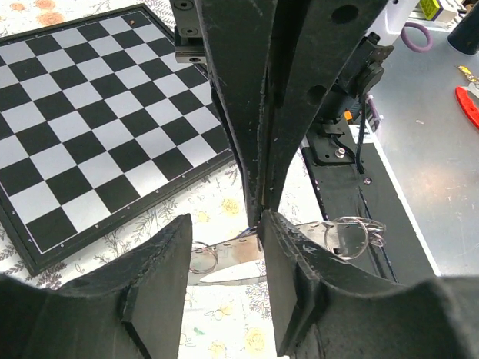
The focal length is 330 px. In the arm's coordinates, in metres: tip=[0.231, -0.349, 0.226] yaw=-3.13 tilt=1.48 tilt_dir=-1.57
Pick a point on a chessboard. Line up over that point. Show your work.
Chessboard: at (81, 118)
Where the gripper would land: (190, 315)
Error right in the image: about -0.146 m
Error up in the image: about 0.210 m
Image right, in the arm's axes = (cos(yaw), sin(yaw)) = (cos(-3.13), sin(-3.13)) = (-1.000, -0.012)
Image up, in the arm's axes = (-sin(yaw), cos(yaw)) = (0.012, -1.000)
Move = error right * image right + error up * image up = -0.146 * (-1.000, -0.012) + 0.210 * (0.012, -1.000) = (0.149, -0.208) m
Goal = tip + move = (0.231, -0.349) + (0.149, -0.208) = (0.380, -0.557) m
Length of the move = sqrt(0.149^2 + (-0.208)^2) = 0.256 m
Lined up before moving (within 0.02 m)? 0.256 >= 0.02, so no
